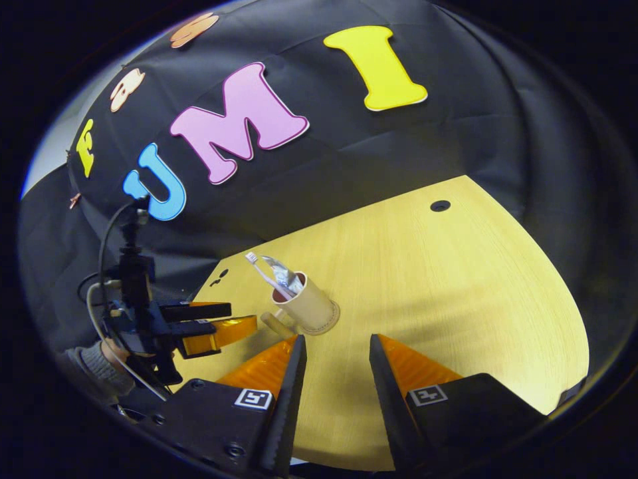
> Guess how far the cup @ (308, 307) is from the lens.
32.7cm, roughly.
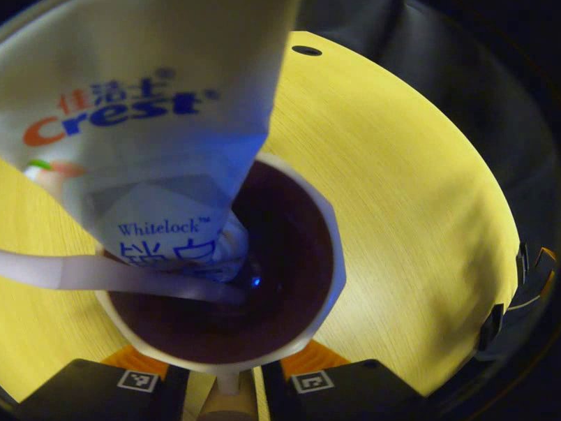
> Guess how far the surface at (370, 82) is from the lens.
28.8cm, roughly.
